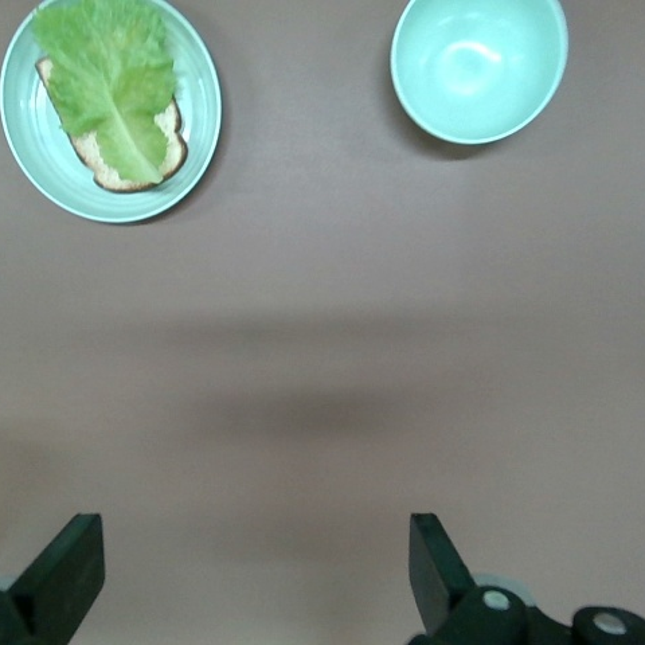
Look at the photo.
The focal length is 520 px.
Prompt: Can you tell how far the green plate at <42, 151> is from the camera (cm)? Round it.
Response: 48

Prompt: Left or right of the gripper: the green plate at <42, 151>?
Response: left

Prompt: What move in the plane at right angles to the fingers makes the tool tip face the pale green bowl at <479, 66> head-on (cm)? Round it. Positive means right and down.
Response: (17, -26)

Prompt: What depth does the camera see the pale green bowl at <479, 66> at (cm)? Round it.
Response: 45

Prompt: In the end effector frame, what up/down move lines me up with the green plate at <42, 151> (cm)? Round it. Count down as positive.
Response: -20

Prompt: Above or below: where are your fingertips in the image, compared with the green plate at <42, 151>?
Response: below

